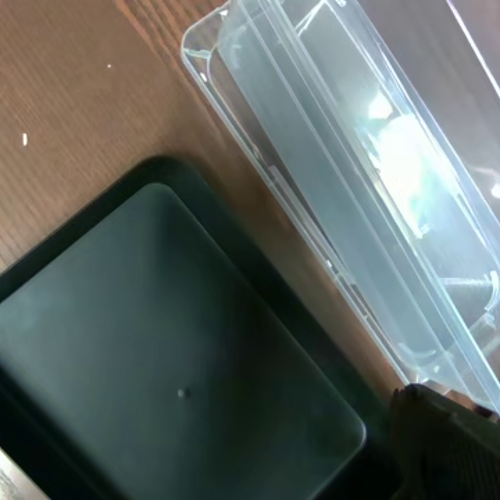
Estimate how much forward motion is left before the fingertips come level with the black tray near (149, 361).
Roughly 16.7 centimeters
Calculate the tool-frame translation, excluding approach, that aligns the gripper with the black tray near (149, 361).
2.3 centimeters left / 12.6 centimeters down
